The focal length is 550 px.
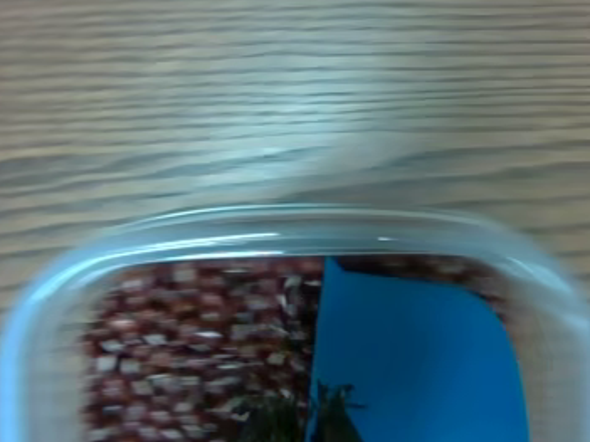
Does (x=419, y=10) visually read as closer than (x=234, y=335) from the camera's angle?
No

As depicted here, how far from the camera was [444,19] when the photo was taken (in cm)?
20.2

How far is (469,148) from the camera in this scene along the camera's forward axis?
0.204 meters

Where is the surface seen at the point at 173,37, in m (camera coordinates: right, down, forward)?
(-0.045, -0.069, 0.207)

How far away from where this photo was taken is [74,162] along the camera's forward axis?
0.212 meters

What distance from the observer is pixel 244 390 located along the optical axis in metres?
0.175

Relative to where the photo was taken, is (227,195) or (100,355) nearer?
(100,355)

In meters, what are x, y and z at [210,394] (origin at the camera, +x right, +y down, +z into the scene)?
(-0.027, 0.055, 0.174)

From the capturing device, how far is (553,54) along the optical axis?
201 millimetres

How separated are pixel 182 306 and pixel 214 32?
0.103m

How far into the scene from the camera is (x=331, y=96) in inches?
8.09

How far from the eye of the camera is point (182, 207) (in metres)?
0.211

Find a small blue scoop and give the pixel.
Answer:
[427, 390]

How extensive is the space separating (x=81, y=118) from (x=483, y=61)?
0.504 feet

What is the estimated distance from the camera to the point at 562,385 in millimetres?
208

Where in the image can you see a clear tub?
(32, 367)

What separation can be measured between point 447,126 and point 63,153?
14.7 centimetres

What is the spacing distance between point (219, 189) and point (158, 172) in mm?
24
